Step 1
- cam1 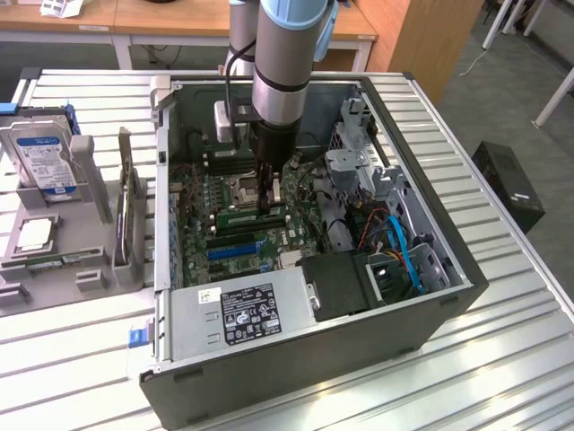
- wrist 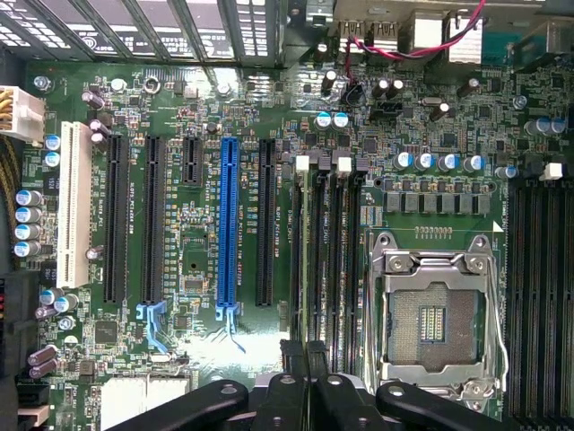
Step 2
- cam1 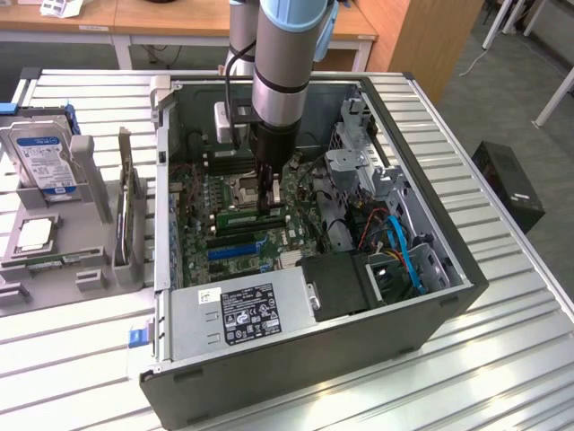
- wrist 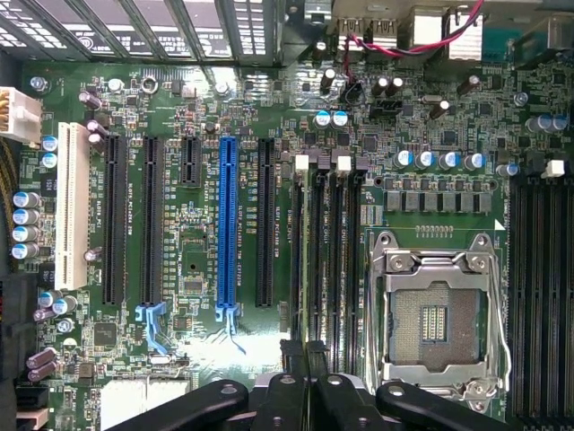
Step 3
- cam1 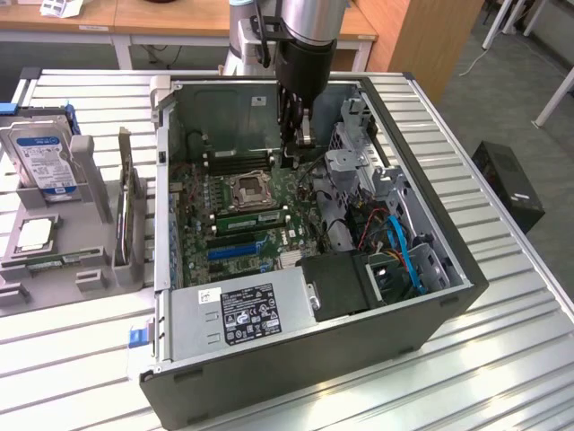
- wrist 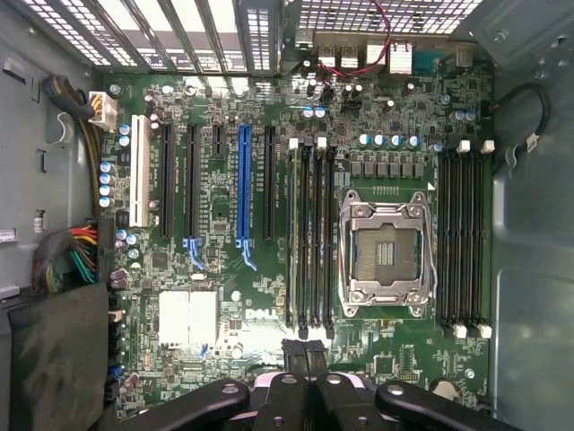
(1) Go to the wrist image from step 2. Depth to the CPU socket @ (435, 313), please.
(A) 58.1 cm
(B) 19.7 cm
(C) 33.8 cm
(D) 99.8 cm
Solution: B
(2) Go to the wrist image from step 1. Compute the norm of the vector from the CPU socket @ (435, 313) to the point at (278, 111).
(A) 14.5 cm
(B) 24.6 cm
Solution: A
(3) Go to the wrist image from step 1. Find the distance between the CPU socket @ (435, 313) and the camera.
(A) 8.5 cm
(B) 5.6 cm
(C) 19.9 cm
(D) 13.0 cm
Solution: C
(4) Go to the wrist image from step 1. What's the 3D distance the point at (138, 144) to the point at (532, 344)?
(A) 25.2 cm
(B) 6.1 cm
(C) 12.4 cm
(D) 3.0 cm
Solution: A
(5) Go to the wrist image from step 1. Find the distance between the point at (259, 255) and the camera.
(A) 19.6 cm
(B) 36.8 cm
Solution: A
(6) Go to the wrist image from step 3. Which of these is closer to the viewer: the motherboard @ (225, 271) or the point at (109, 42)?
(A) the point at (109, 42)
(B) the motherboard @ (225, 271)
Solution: A
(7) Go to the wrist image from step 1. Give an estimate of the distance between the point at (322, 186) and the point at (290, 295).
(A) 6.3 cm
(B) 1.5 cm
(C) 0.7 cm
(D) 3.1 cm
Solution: A
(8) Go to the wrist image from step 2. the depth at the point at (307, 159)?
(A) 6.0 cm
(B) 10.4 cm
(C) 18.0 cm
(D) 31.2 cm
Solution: C
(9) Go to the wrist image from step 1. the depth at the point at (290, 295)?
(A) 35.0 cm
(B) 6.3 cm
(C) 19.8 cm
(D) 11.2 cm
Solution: C
